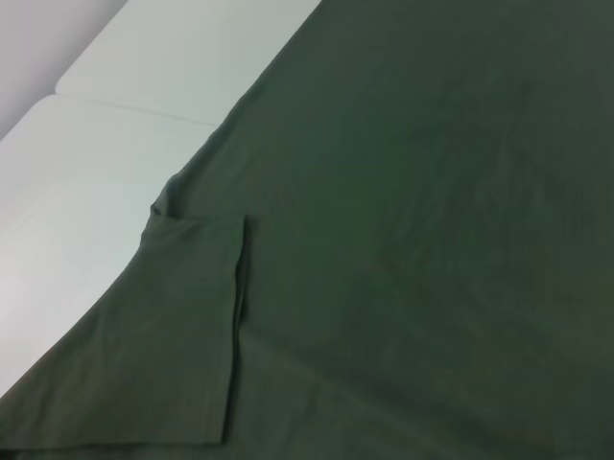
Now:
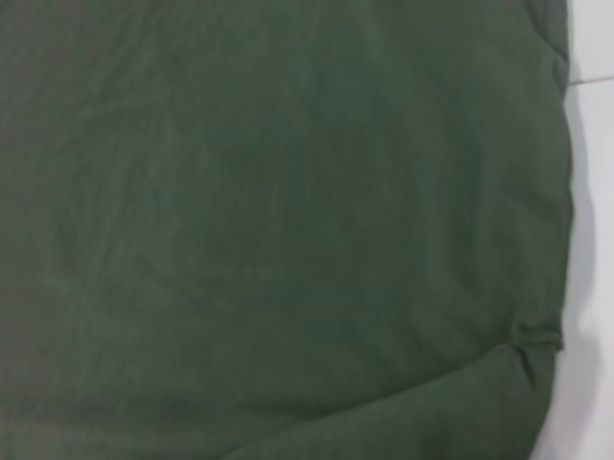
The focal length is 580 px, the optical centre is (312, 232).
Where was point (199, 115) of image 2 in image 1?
[534, 156]
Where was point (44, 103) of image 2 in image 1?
[375, 93]
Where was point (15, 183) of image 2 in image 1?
[340, 161]
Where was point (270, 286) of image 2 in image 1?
[586, 354]
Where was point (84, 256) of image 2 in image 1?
[399, 253]
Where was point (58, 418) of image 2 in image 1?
[360, 387]
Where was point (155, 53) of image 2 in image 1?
[496, 76]
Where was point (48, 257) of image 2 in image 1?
[365, 241]
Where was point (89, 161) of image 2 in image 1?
[414, 164]
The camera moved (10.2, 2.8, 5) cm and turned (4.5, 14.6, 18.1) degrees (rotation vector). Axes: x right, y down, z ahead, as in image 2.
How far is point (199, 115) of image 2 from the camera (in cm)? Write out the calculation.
In image 1: (534, 156)
Lens distortion: small
With the camera's turn undone = (534, 156) rotated by (-4.5, -14.6, -18.1) degrees = (353, 166)
Disparity in x = 353 − 199 = 154 px
Pixels from centre = 353 − 312 = 41 px
Depth = (focal length × move right − pixels from centre × move ahead) ÷ disparity = (580 × 10.2 − 41 × 5) ÷ 154 = (5916 − 205) ÷ 154 = 5711 ÷ 154 = 37.1 cm
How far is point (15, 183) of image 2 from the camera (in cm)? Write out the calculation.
In image 1: (340, 161)
Lens distortion: small
With the camera's turn undone = (340, 161) rotated by (-4.5, -14.6, -18.1) degrees = (176, 224)
Disparity in x = 176 − 15 = 161 px
Pixels from centre = 176 − 312 = -136 px
Depth = (focal length × move right − pixels from centre × move ahead) ÷ disparity = (580 × 10.2 − (-136) × 5) ÷ 161 = (5916 − (-680)) ÷ 161 = 6596 ÷ 161 = 41.0 cm
